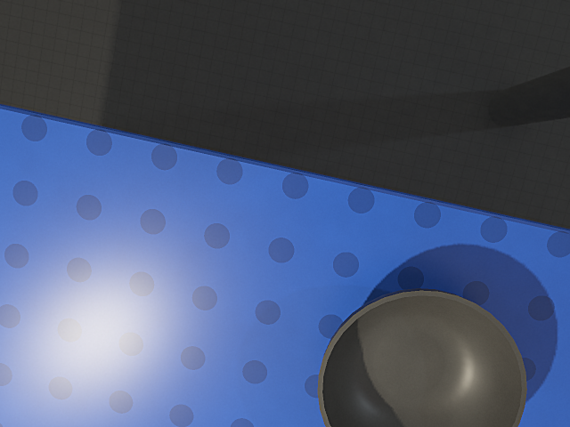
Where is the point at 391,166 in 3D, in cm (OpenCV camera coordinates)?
(26.6, -11.6, 113.6)

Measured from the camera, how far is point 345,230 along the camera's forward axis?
300 mm

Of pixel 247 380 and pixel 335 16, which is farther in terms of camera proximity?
pixel 335 16

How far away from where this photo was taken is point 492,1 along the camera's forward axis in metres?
1.071

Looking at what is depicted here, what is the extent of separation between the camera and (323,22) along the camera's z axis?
3.625ft

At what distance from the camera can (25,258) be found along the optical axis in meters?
0.318

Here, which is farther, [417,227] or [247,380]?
[247,380]

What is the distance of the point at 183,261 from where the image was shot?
1.019ft

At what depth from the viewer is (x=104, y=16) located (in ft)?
3.742

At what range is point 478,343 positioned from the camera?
0.290 metres

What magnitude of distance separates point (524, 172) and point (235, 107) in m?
0.731

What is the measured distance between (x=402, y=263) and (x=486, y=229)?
5.9cm

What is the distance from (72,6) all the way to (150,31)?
20.2 cm

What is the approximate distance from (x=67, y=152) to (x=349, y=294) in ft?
0.686

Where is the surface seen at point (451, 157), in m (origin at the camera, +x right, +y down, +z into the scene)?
(0.412, -0.137, 1.123)

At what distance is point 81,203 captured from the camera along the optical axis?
1.018 feet
